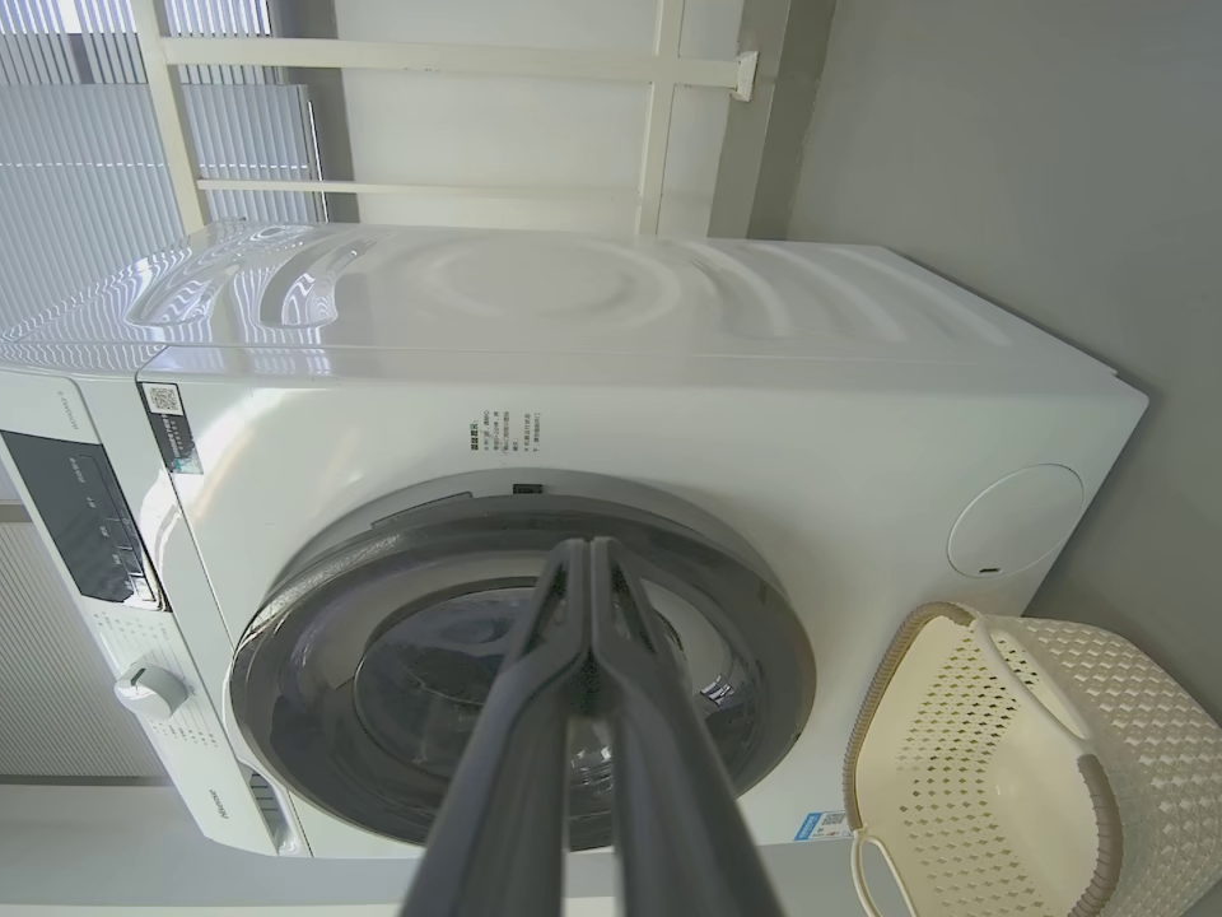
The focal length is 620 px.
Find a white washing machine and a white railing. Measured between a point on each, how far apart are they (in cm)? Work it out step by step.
White washing machine: at (318, 422), depth ≈ 37.2 cm
White railing: at (657, 68), depth ≈ 95.4 cm
Offset in the image plane ≈ 65.4 cm
Depth offset = 95.4 - 37.2 = 58.2 cm
Straight-line distance = √(offset in the image plane² + depth offset²) = √(65.4² + 58.2²) = 87.5 cm
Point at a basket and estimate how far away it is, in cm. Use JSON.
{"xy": [1054, 791], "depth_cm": 51.3}
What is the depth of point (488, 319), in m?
0.45
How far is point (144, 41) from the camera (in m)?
0.81
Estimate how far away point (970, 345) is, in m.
0.44
